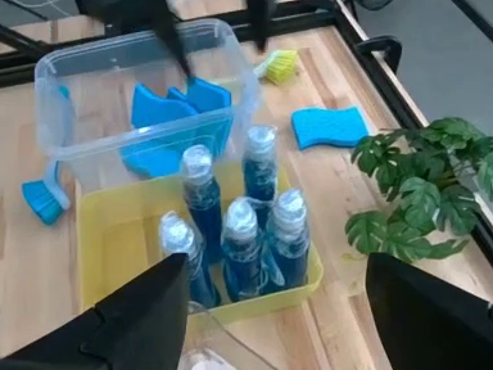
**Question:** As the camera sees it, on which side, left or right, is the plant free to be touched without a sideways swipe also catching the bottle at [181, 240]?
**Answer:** right

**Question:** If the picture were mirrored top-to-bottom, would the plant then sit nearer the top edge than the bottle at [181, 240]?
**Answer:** no

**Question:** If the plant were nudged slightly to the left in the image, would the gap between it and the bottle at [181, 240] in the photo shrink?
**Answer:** yes

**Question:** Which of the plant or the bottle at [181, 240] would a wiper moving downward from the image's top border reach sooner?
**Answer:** the plant

